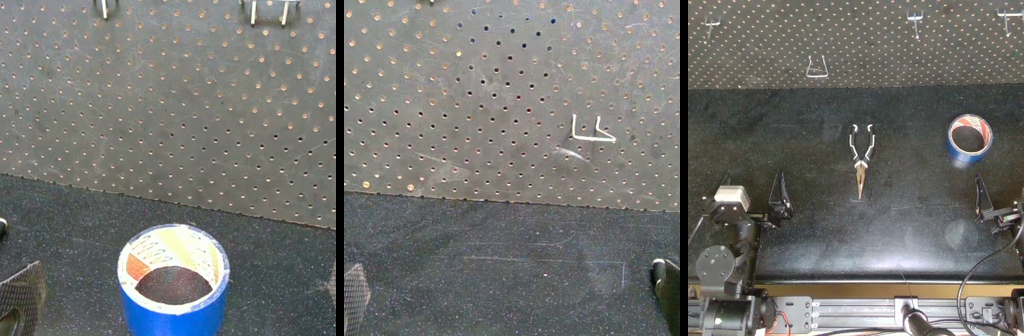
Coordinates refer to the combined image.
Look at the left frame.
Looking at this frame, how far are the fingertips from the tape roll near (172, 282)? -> approximately 20.2 centimeters
